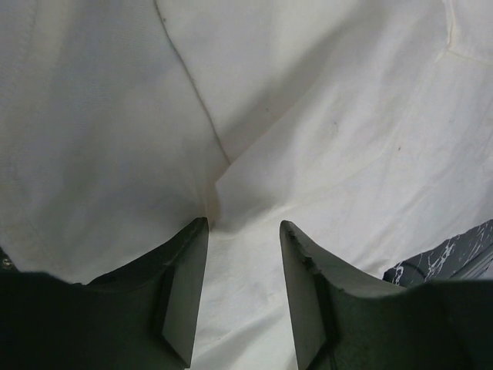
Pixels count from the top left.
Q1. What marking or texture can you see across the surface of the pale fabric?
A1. It has soft folds and creases, with a thin seam-like line running down towards the middle.

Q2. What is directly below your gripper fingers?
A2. A pale, creased piece of fabric is below the gripper fingers.

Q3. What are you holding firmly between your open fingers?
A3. Nothing seems to be held firmly; the fingers are apart.

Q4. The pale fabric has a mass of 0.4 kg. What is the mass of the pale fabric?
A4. 0.4 kg

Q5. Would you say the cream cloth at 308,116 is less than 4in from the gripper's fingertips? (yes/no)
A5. yes

